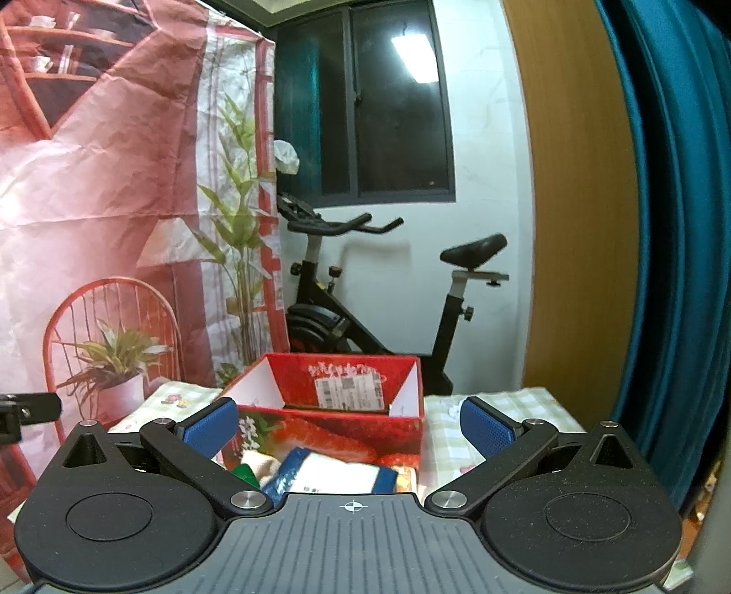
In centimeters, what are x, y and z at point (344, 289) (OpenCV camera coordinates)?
(-2.4, -14.0, 160.8)

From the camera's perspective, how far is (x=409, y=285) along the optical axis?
4.874 feet

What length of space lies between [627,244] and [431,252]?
2.887ft

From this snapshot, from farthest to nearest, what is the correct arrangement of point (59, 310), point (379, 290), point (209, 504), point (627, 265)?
point (379, 290)
point (627, 265)
point (59, 310)
point (209, 504)

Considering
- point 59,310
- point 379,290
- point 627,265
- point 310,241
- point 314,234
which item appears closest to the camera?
point 59,310

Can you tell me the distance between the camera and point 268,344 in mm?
1226

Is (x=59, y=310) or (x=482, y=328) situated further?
(x=482, y=328)

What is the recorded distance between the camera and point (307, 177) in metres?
1.747

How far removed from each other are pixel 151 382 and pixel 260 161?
810 mm

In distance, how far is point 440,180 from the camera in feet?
4.763

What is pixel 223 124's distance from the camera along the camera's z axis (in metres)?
0.900

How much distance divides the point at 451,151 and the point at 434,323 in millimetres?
774

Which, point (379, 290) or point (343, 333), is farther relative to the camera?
point (379, 290)

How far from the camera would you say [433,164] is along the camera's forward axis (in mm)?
1448

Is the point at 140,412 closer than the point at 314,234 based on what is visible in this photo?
Yes

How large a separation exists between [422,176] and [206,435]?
5.250 feet

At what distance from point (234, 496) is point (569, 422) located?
68.8 centimetres

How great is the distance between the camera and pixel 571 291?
0.703 m

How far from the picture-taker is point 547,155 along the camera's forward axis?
2.135 ft

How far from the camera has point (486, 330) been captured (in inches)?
54.74

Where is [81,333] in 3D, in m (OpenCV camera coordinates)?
(-0.582, 0.030, 0.572)

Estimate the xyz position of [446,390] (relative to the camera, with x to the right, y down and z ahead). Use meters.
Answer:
(0.370, 0.273, 1.258)

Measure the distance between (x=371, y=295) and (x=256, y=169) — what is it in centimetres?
76.4
